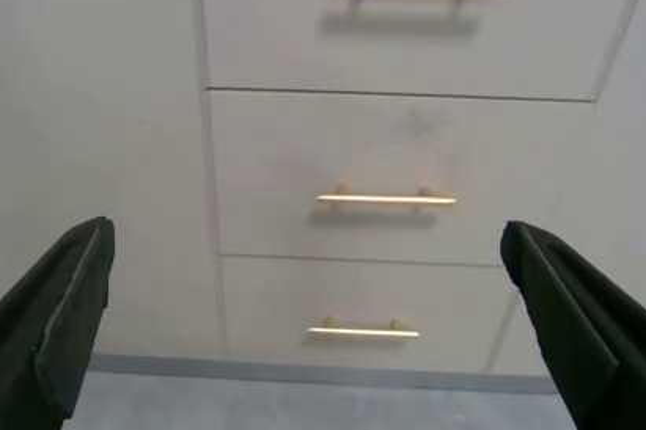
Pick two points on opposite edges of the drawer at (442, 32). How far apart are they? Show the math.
True size ~ 39.2 cm
Opposite edges: (206, 32), (618, 32)
Size in pixels = 618 - 206 = 412 px
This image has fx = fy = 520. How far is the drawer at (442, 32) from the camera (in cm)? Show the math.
Depth = focal length * true size / size in pixels = 520 * 39.2 / 412 = 49.5 cm
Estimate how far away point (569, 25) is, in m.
0.48
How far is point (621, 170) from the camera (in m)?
0.57
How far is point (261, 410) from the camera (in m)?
0.83
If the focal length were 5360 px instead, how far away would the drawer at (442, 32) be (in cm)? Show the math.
Depth = focal length * true size / size in pixels = 5360 * 39.2 / 412 = 510.0 cm
